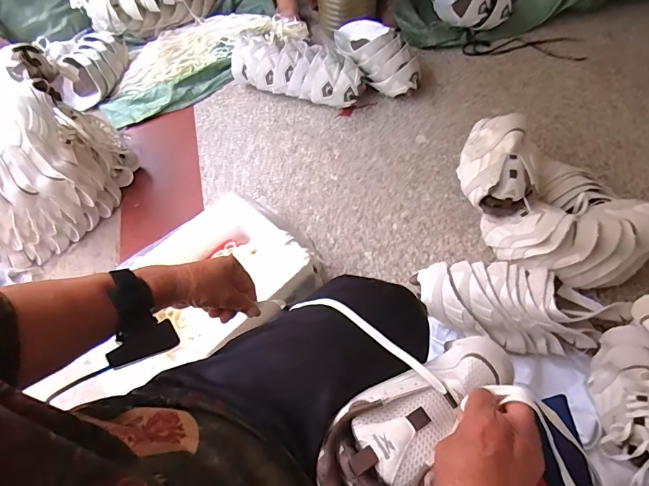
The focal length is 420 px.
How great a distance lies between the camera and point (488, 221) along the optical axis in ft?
3.077

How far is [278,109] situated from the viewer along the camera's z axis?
1267 mm

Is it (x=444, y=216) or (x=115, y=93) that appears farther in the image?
(x=115, y=93)

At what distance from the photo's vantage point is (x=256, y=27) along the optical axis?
4.540ft

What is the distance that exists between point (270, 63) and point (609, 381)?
1.116 meters

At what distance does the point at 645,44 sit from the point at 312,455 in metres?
1.699

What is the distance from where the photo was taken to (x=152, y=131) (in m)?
1.269

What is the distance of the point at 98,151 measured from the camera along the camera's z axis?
3.303ft

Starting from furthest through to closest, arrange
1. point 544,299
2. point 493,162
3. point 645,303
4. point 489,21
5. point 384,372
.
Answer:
point 489,21 > point 493,162 > point 544,299 > point 645,303 > point 384,372

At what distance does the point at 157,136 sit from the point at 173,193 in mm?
234

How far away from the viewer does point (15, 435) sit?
0.192 metres

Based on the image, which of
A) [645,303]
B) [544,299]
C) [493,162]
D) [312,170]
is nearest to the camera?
[645,303]

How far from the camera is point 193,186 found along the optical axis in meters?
1.150

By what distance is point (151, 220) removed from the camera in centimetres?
113.4

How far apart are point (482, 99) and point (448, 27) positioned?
1.080ft

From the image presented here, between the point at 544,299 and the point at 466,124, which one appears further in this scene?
the point at 466,124

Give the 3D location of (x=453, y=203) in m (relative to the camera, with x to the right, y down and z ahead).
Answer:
(0.328, -0.099, 1.056)

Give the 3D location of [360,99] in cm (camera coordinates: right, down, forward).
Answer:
(10.7, -43.3, 125.6)

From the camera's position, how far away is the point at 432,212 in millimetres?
1048

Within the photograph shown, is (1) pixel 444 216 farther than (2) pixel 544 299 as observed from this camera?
Yes

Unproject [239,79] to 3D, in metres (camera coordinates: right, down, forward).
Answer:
(-0.264, -0.507, 1.289)

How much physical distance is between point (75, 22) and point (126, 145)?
732 mm

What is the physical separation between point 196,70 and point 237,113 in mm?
282
